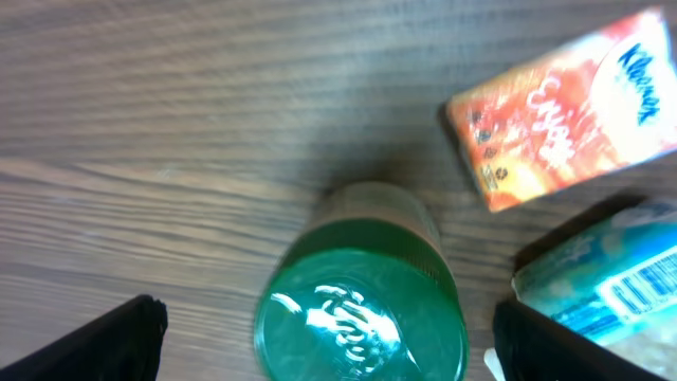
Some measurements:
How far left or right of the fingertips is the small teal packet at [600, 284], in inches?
I'd say 3.8 inches right.

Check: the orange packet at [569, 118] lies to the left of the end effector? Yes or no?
No

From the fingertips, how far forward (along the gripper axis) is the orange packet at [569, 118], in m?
Roughly 0.058 metres.

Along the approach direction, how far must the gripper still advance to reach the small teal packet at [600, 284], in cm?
Approx. 2.7 centimetres.

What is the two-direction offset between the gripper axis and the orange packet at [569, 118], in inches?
The gripper should go 3.5 inches right and 1.7 inches up.

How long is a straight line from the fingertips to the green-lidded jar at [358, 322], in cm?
Looks like 0.9 centimetres.

